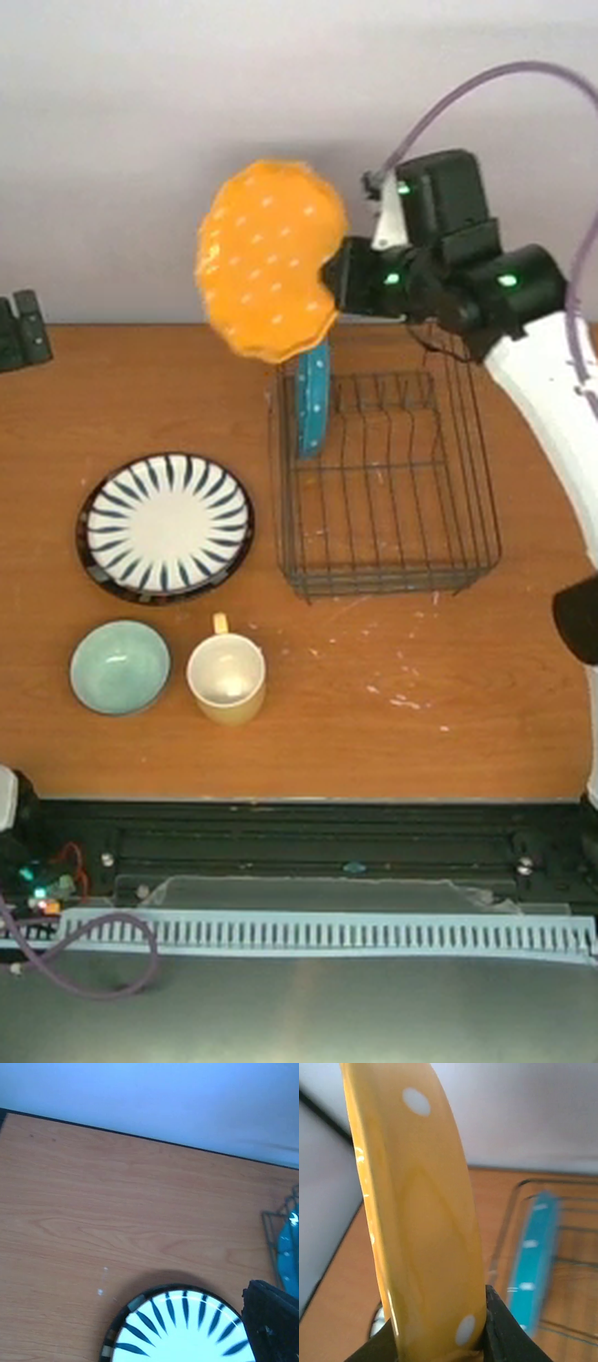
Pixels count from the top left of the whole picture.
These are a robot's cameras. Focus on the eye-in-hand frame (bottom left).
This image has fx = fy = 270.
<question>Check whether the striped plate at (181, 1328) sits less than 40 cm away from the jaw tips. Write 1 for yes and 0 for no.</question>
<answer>1</answer>
